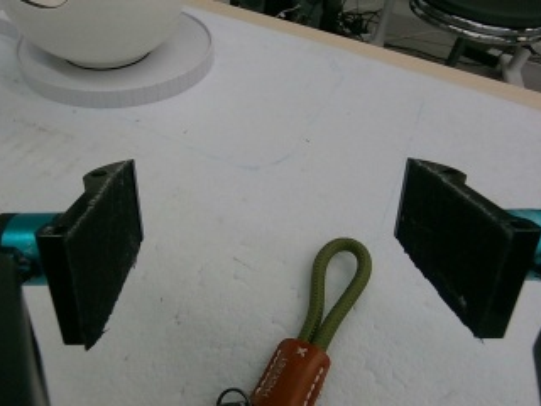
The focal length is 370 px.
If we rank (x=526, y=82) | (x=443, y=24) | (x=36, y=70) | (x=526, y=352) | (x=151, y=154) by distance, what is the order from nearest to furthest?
(x=526, y=352), (x=151, y=154), (x=36, y=70), (x=443, y=24), (x=526, y=82)

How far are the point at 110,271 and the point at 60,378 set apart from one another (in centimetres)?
9.6

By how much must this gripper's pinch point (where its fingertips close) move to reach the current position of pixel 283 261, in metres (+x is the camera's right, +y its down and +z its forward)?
(0.007, 0.025, 0.086)

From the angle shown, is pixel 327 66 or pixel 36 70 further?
pixel 327 66

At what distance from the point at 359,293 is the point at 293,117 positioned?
15.5 cm

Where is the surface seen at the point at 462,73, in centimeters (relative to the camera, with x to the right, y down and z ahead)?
(18.3, -12.4, 36.7)

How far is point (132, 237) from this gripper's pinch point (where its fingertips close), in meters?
0.041

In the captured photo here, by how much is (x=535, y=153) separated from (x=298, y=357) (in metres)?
0.249

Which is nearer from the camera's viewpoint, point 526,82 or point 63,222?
point 63,222

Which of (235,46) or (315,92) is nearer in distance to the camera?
(315,92)

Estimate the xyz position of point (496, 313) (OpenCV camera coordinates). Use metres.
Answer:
(0.047, 0.023, 0.081)

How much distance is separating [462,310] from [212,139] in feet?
0.667

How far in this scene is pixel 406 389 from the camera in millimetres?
163

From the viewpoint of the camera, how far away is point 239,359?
0.529 ft

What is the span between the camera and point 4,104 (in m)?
0.262

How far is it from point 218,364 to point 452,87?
0.313 metres

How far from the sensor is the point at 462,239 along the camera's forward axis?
0.288 feet

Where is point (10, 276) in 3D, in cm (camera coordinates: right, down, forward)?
(-4.6, 1.3, 6.2)

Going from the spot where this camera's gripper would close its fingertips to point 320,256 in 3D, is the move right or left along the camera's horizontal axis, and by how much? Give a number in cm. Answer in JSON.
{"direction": "right", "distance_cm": 2.6}

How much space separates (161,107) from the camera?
0.277m

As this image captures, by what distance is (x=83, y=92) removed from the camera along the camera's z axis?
0.858ft

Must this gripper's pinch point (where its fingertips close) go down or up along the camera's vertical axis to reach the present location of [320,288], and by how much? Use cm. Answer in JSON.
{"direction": "down", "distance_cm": 3.5}

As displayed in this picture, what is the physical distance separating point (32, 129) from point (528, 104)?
15.90 inches

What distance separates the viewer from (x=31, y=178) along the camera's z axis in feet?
0.708

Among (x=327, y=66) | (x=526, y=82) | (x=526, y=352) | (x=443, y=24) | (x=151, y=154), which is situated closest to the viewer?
(x=526, y=352)

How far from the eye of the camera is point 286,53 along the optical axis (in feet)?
1.167

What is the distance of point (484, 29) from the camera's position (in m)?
0.845
